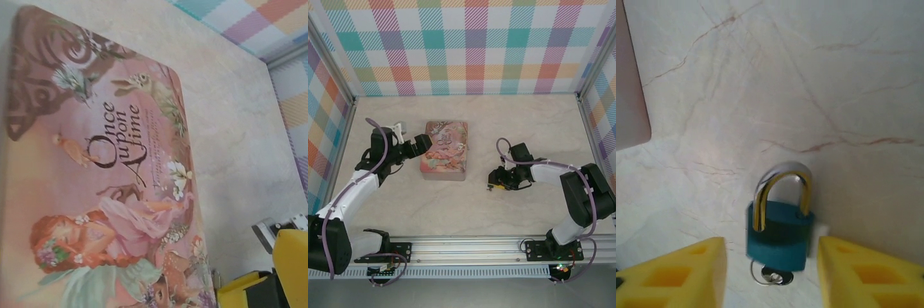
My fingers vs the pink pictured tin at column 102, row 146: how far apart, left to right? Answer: Left by 1 inch
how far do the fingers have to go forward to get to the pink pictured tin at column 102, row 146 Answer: 5 inches
